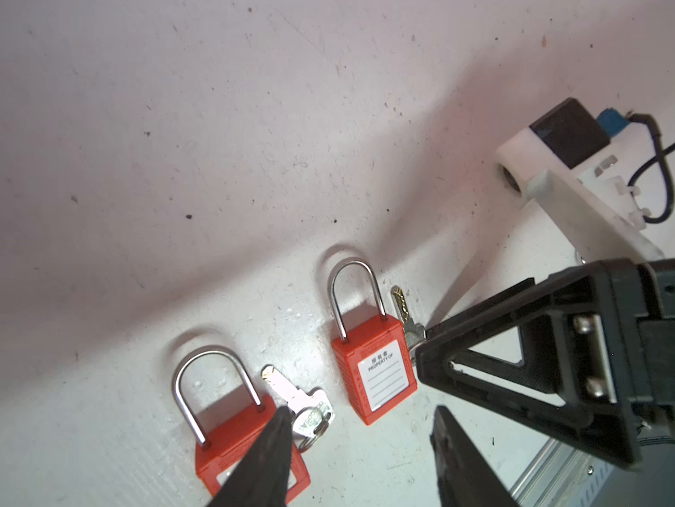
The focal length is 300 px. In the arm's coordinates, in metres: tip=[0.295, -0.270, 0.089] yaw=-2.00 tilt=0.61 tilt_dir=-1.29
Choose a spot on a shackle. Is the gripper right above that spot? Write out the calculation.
Shackle: at (211, 350)
Spot straight below the gripper: (289, 345)
Error right in the image ≈ -0.039 m
Error up in the image ≈ 0.009 m
Image right, in the arm's axes = (cos(yaw), sin(yaw)) = (cos(-2.00), sin(-2.00)) = (-0.416, -0.909)
Image up, in the arm's axes = (-sin(yaw), cos(yaw)) = (0.909, -0.416)
Move = error right × image right + error up × image up = -0.039 × (-0.416, -0.909) + 0.009 × (0.909, -0.416) = (0.024, 0.032) m
New position = tip + move = (0.295, -0.270) + (0.024, 0.032) = (0.319, -0.238) m
Distance to move = √(0.024² + 0.032²) = 0.040 m
Lined up (within 0.02 m)? 0.040 ≥ 0.02, so no
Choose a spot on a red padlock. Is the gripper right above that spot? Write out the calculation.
Red padlock: at (372, 354)
Spot straight below the gripper: (289, 345)
Error right in the image ≈ 0.040 m
Error up in the image ≈ -0.005 m
Image right, in the arm's axes = (cos(yaw), sin(yaw)) = (cos(-2.00), sin(-2.00)) = (-0.416, -0.909)
Image up, in the arm's axes = (-sin(yaw), cos(yaw)) = (0.909, -0.416)
Move = error right × image right + error up × image up = 0.040 × (-0.416, -0.909) + (-0.005) × (0.909, -0.416) = (-0.021, -0.034) m
New position = tip + move = (0.295, -0.270) + (-0.021, -0.034) = (0.274, -0.304) m
Distance to move = √((-0.021)² + (-0.034)²) = 0.040 m
Lined up (within 0.02 m)? 0.040 ≥ 0.02, so no
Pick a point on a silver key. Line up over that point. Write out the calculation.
Silver key: at (312, 406)
Spot straight below the gripper: (289, 345)
Error right in the image ≈ 0.012 m
Error up in the image ≈ -0.035 m
Image right, in the arm's axes = (cos(yaw), sin(yaw)) = (cos(-2.00), sin(-2.00)) = (-0.416, -0.909)
Image up, in the arm's axes = (-sin(yaw), cos(yaw)) = (0.909, -0.416)
Move = error right × image right + error up × image up = 0.012 × (-0.416, -0.909) + (-0.035) × (0.909, -0.416) = (-0.037, 0.004) m
New position = tip + move = (0.295, -0.270) + (-0.037, 0.004) = (0.258, -0.266) m
Distance to move = √((-0.037)² + 0.004²) = 0.037 m
Lined up to begin with (within 0.02 m)? 0.037 ≥ 0.02, so no
